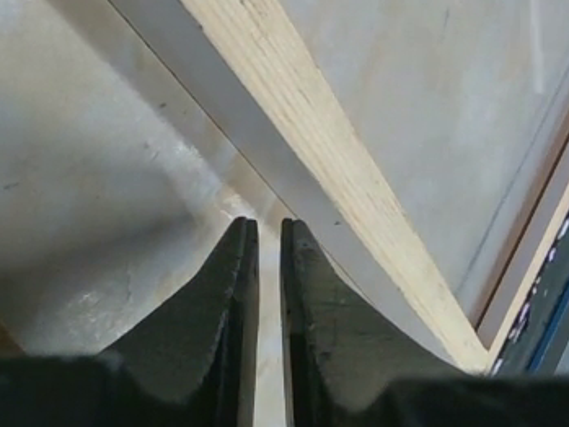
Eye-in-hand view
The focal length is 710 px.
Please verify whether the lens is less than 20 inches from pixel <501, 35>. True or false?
True.
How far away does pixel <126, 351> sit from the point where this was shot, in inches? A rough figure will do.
Pixel <126, 351> sits about 3 inches away.
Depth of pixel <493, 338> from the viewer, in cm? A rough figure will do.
It's 30 centimetres away.
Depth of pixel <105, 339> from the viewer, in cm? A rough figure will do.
It's roughly 9 centimetres from the lens.
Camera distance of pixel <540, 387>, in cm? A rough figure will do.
That's 4 centimetres.
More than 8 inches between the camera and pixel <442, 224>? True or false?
True.
